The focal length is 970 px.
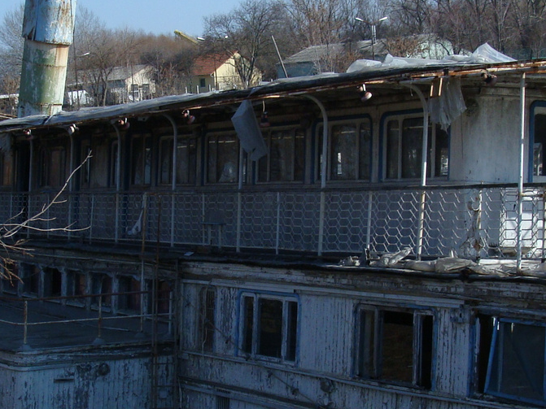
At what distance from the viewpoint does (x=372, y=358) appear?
12559 millimetres

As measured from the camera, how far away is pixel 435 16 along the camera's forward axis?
5535cm

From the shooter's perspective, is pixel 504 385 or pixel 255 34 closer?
pixel 504 385

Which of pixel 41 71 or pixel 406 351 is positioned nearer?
pixel 406 351

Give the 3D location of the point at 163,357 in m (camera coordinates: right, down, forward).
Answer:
(-1.71, 2.38, 15.00)

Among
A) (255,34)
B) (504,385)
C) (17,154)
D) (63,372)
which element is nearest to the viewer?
(504,385)

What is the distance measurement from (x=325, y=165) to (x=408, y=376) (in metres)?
3.71

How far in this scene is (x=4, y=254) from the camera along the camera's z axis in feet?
62.1

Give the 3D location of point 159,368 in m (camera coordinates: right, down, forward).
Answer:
(-1.76, 2.56, 15.00)

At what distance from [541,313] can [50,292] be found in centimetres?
1160

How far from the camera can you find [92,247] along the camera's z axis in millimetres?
18090

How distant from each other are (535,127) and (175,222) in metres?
7.09

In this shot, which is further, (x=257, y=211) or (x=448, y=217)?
(x=257, y=211)

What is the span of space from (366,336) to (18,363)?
5179 mm

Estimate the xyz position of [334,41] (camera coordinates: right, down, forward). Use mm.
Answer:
(3673, -9749, 58306)

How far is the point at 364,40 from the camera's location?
53.2 meters

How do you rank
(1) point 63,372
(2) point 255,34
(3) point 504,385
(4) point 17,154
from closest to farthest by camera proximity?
1. (3) point 504,385
2. (1) point 63,372
3. (4) point 17,154
4. (2) point 255,34

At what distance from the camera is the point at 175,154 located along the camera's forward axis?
17.3m

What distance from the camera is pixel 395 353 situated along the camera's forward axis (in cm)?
1227

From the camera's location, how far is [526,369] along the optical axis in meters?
10.9

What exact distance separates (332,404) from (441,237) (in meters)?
2.65

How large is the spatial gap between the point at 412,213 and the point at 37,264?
9278 mm

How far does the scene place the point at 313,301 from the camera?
13.1 metres
